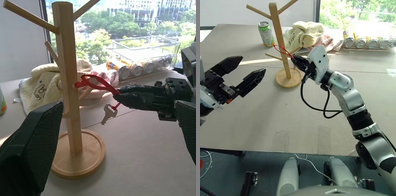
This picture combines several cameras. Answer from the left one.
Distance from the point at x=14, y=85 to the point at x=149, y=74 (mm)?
It comes to 572mm.
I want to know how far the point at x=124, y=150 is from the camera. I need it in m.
It's roughly 0.362m from the lens.
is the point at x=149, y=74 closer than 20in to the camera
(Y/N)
N
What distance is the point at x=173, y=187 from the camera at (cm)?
Maybe 28.4cm.
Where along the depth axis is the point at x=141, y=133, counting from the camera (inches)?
About 16.2in.
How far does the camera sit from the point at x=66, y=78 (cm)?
The depth is 24.9cm.
